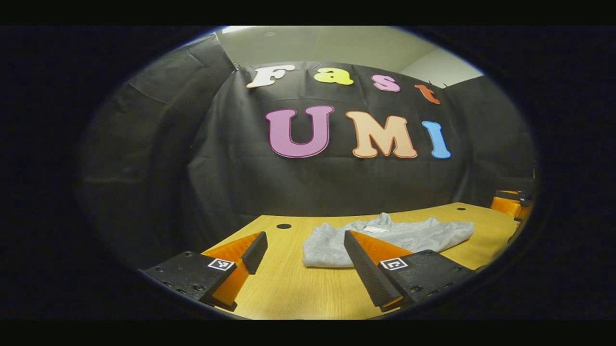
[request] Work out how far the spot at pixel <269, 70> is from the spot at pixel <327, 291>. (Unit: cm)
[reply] approximately 111.2 centimeters
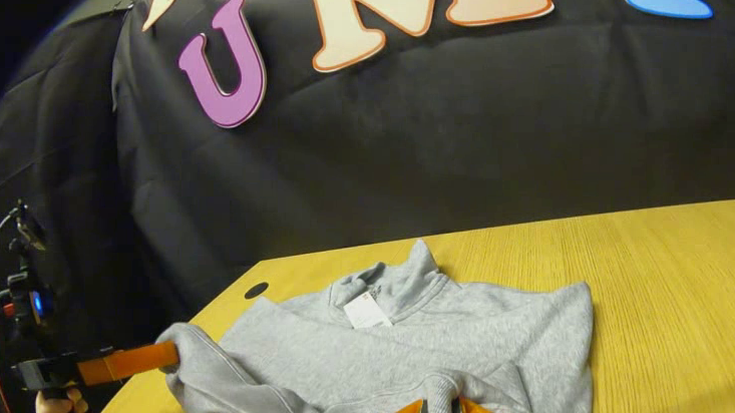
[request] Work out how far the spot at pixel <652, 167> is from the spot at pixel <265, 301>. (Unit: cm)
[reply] approximately 62.4 centimeters
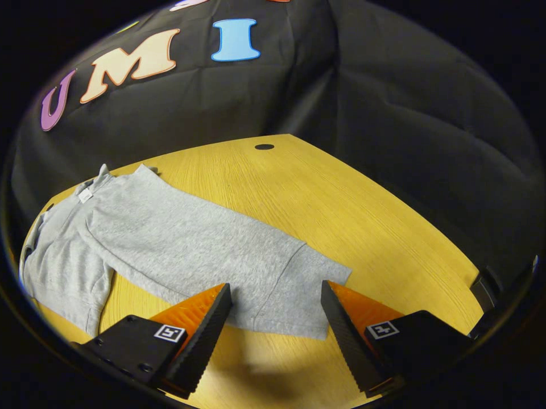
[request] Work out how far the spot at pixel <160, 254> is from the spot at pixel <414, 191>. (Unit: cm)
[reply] approximately 76.5 centimeters
